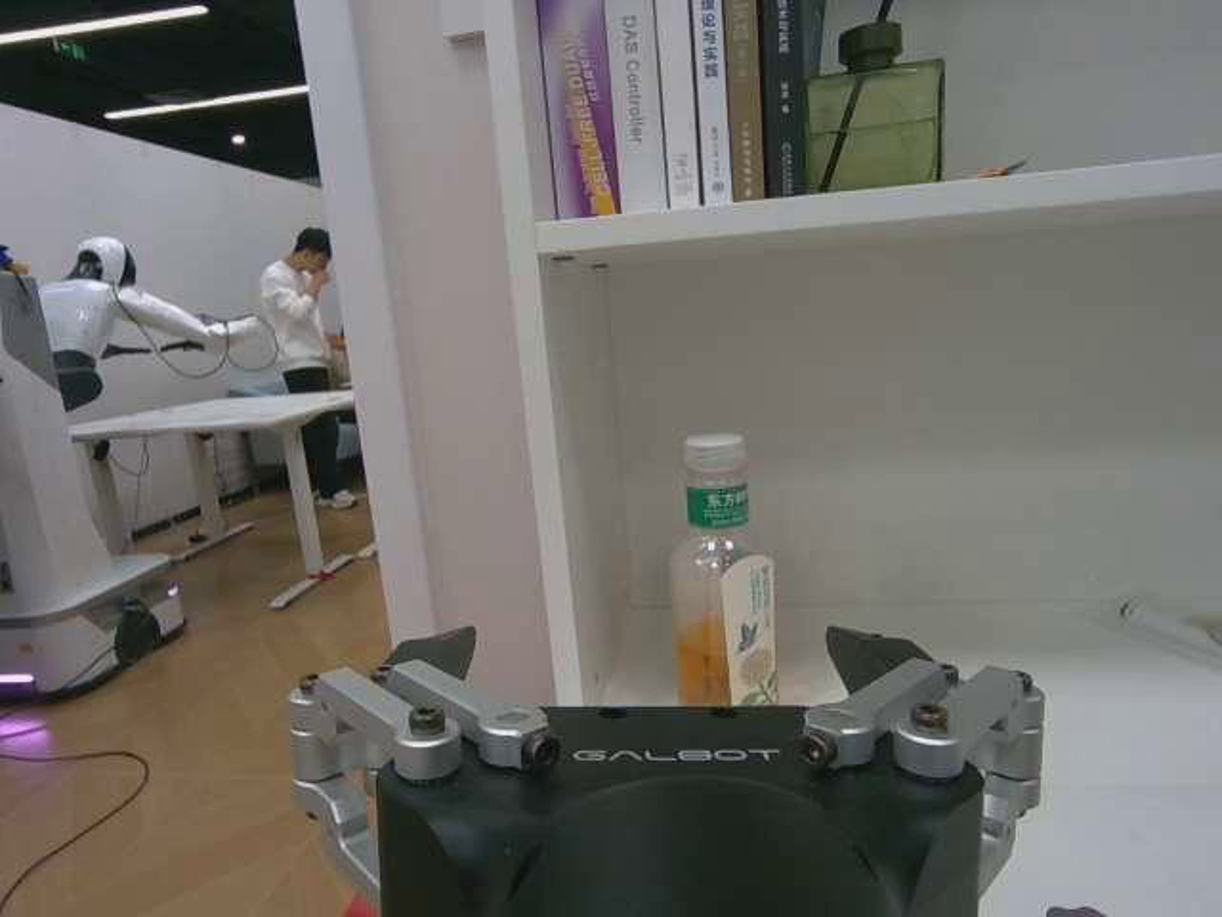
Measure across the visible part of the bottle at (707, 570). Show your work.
Physical size ≈ 6.6 cm
Opposite edges: (670, 572), (769, 567)
Size in the image = sqrt((769 - 670)^2 + (572 - 567)^2) = 99 px
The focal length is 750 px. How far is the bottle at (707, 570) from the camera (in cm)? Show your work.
Depth = focal length * physical size / size in the image = 750 * 6.6 / 99 = 50.0 cm
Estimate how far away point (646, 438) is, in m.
0.70
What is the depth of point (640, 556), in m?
0.73
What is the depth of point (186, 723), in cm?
210.6
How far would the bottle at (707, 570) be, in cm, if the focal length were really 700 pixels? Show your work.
Depth = focal length * physical size / size in the image = 700 * 6.6 / 99 = 46.7 cm
